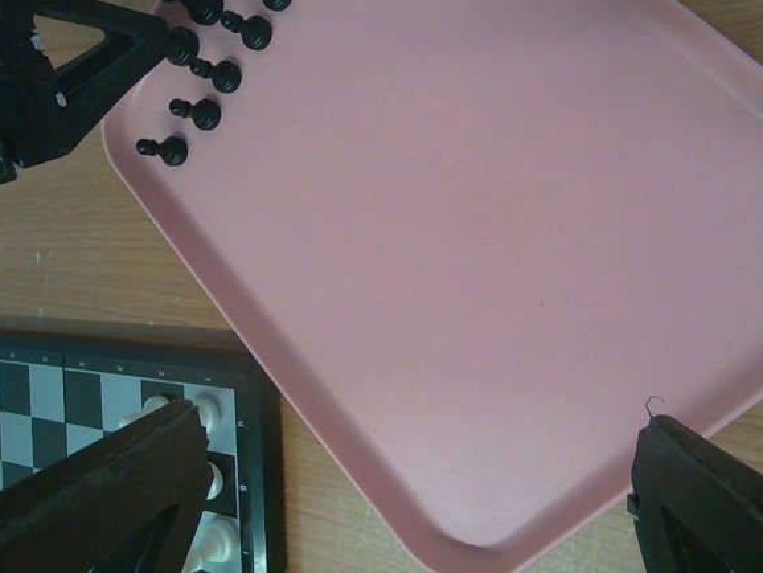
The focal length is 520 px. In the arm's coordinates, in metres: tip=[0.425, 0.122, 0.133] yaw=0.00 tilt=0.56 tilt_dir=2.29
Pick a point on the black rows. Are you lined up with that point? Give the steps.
Black rows: pixel (214, 17)
Where the gripper would land: (542, 331)
Gap right in the image: about -0.160 m
Gap up in the image: about 0.145 m
Image right, in the arm's axes = (cos(yaw), sin(yaw)) = (cos(0.00), sin(0.00)) = (1.000, 0.000)
Image up, in the arm's axes = (-sin(yaw), cos(yaw)) = (0.000, 1.000)
Move = gap right * image right + gap up * image up = -0.160 * (1.000, 0.000) + 0.145 * (0.000, 1.000) = (-0.160, 0.145) m
New position = tip + move = (0.425, 0.122) + (-0.160, 0.145) = (0.265, 0.267) m
Length of the move = sqrt((-0.160)^2 + 0.145^2) = 0.216 m
Lined up (within 0.02 m)? 0.216 >= 0.02, so no
